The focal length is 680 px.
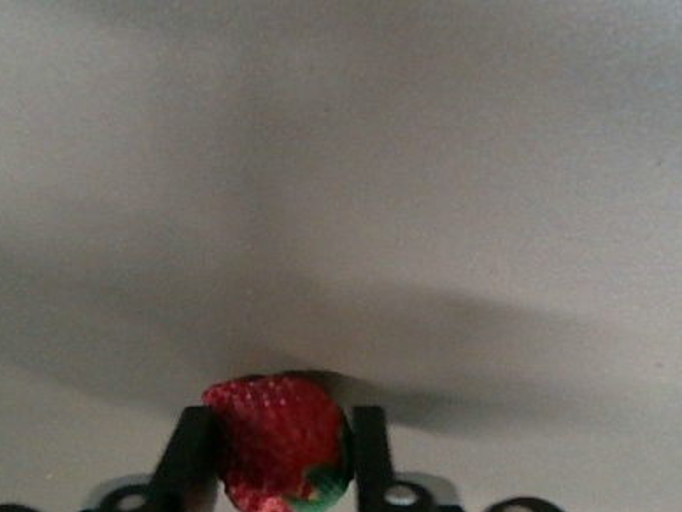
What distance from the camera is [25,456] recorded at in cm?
19.7

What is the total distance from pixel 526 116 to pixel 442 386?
6.7 centimetres

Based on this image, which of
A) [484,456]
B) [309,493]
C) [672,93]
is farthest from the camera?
[484,456]

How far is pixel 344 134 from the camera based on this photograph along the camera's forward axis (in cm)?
13.3

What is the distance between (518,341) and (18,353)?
0.413 feet

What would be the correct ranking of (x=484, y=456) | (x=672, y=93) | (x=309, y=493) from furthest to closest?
(x=484, y=456) → (x=309, y=493) → (x=672, y=93)

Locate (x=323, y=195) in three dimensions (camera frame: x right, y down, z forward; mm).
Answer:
(-4, -13, 141)

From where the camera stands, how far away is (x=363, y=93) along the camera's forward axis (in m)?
0.13

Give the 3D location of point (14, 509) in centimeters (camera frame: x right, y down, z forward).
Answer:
(-5.6, 4.3, 11.8)

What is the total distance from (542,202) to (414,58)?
0.125ft

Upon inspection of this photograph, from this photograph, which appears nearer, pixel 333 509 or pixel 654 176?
pixel 654 176

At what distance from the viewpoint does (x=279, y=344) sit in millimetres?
162

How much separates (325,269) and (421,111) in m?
0.04

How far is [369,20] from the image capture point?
4.79 inches

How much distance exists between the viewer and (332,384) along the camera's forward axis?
0.17 meters

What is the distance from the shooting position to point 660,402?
0.15 metres

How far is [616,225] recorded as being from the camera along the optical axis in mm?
134

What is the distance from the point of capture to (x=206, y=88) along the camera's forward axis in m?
0.13

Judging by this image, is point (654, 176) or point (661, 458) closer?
point (654, 176)

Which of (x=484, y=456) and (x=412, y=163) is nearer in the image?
(x=412, y=163)

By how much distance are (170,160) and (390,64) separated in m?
0.05

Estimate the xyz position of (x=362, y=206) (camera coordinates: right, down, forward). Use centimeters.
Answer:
(0.4, -1.1, 14.0)

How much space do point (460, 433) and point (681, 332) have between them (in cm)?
5.5
